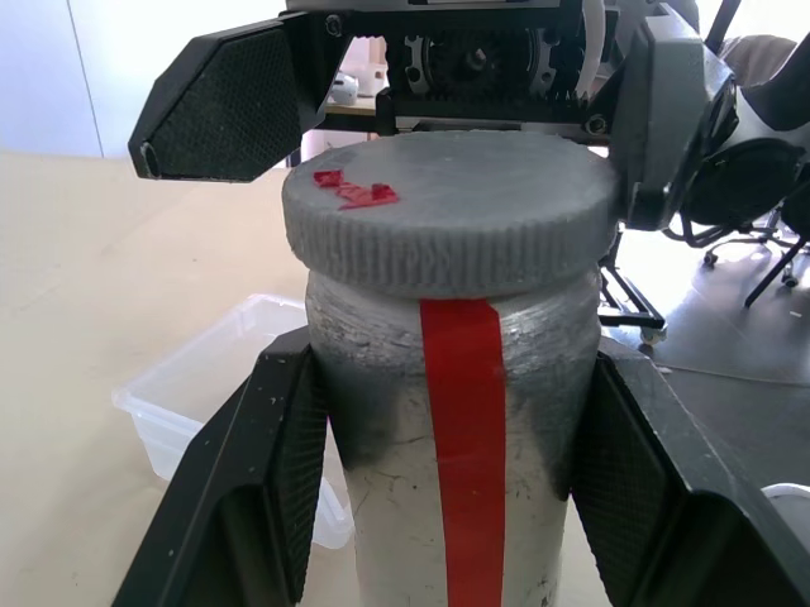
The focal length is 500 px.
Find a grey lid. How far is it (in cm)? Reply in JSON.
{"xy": [462, 190], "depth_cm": 6.7}
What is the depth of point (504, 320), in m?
0.062
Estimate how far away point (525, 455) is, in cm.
7.2
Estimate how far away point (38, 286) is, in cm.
37.7
